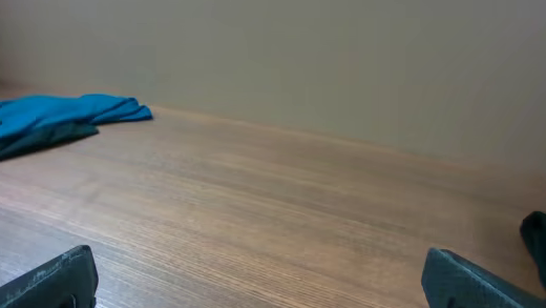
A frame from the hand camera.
> Quick one: fingertip distance to the black garment located at <542, 235>? No need to be exact.
Approximately 41 centimetres
